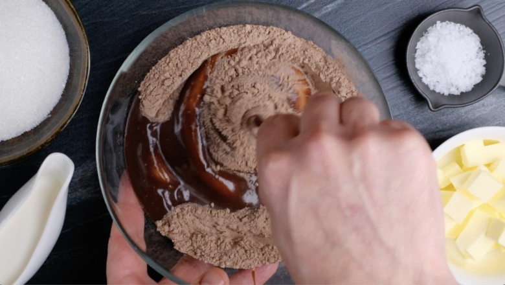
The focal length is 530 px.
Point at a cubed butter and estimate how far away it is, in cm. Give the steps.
Pixel: (475, 235)
Endpoints: (469, 254), (483, 212)
Span in the image = √((483 - 469)² + (254 - 212)²) = 44 px
True span ≈ 2.9 cm
Distance = focal length · true span / span in the image = 530 · 2.9 / 44 = 34.9 cm
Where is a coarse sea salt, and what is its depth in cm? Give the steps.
Pixel: (450, 58)
Endpoints: (435, 24), (464, 91)
Span in the image = √((464 - 435)² + (91 - 24)²) = 73 px
True span ≈ 4.7 cm
Distance = focal length · true span / span in the image = 530 · 4.7 / 73 = 34.1 cm
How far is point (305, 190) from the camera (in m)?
0.198
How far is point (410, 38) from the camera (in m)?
0.328
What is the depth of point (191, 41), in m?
0.288
